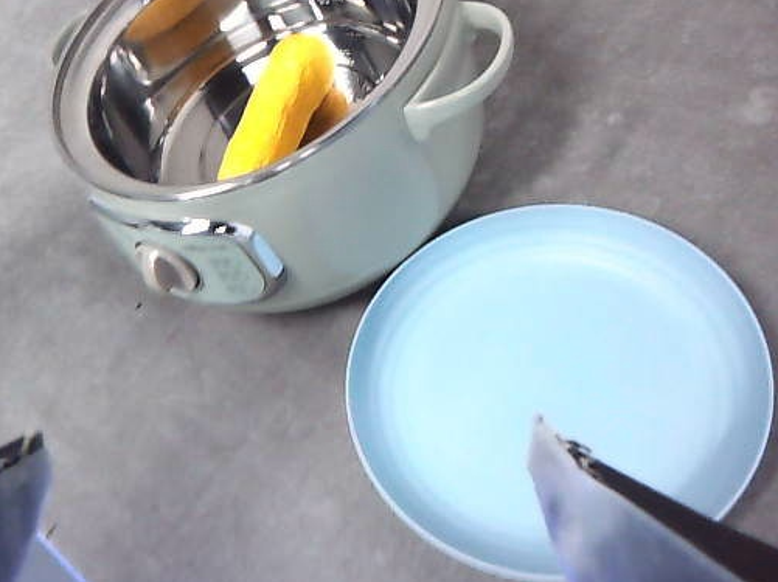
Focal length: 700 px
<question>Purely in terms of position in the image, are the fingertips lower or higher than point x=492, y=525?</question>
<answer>Higher</answer>
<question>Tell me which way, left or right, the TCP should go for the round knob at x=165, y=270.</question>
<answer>Left</answer>
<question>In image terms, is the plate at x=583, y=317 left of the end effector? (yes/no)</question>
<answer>No</answer>
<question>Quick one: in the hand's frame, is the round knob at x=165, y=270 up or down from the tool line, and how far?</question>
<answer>44 millimetres down</answer>
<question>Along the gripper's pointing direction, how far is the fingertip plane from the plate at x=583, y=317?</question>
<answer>232 millimetres</answer>
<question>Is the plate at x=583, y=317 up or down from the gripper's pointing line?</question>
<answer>Down</answer>
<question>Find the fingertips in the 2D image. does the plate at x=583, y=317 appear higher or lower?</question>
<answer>Higher</answer>
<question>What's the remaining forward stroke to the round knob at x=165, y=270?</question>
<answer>252 millimetres</answer>
